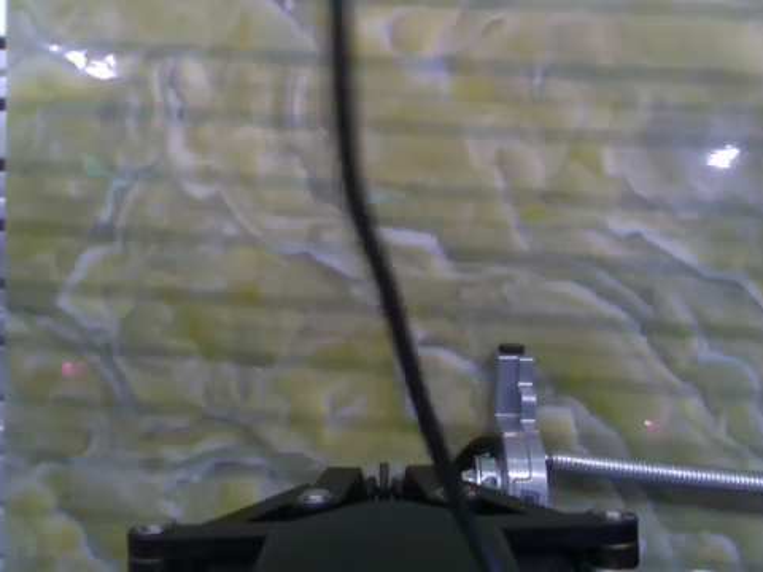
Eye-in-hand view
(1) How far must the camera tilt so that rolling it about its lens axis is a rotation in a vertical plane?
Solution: 81 degrees
